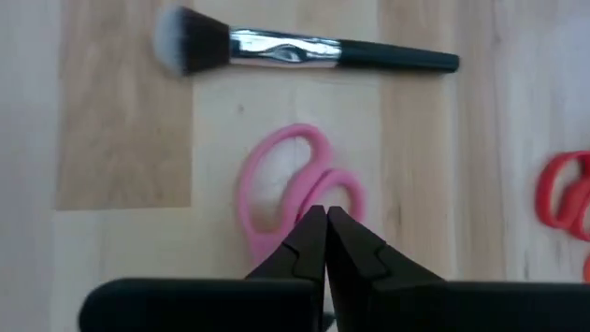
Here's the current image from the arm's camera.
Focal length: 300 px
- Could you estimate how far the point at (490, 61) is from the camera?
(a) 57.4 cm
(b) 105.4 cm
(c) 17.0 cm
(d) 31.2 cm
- (c)
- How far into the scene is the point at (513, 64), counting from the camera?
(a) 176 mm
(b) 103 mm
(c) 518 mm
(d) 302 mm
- (a)
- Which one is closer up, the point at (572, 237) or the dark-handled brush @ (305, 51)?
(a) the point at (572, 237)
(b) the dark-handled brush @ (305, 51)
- (b)
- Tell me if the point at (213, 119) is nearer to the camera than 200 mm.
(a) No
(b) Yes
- (b)
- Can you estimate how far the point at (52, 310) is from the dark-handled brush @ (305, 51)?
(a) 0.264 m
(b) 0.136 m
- (b)
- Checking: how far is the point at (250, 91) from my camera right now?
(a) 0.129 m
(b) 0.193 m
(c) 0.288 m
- (a)
